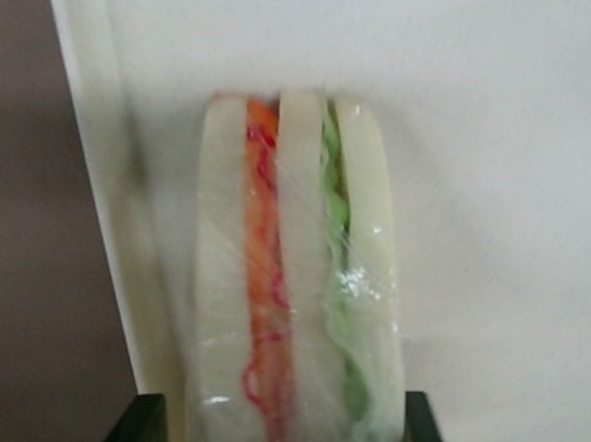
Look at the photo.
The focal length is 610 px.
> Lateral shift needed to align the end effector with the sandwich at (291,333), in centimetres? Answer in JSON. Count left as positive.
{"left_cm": 0.5}
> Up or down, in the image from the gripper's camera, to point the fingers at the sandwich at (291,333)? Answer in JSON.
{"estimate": "up"}
